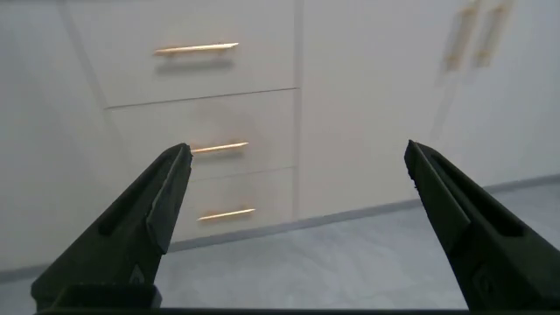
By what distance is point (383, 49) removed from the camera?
67.7 cm

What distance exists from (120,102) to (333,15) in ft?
1.62

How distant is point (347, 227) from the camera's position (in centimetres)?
101.9

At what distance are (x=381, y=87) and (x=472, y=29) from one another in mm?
243

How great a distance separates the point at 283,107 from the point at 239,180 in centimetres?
25.7

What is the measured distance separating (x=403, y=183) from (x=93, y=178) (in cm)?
96.2

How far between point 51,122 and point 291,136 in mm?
545

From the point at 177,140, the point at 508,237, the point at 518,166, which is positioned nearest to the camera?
the point at 508,237

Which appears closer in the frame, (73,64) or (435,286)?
(73,64)

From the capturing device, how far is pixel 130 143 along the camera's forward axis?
26.43 inches

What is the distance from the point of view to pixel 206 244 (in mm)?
967

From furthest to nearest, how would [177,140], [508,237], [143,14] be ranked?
1. [177,140]
2. [143,14]
3. [508,237]

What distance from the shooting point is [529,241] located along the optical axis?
7.2 cm

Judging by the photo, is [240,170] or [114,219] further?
[240,170]

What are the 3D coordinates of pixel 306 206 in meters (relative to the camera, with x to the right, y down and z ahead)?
(0.096, 0.174, 0.980)

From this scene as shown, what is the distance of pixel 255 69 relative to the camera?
640 millimetres

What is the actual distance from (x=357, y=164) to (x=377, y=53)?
0.35 meters

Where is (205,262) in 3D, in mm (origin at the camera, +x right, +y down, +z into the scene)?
(-237, 346, 921)

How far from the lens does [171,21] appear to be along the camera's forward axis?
1.773 feet

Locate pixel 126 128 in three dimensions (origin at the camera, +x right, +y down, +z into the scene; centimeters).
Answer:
(-34.6, -6.1, 64.7)

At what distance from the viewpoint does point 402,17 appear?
0.64m

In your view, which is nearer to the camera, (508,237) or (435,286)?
(508,237)

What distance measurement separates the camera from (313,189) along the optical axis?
93.2cm
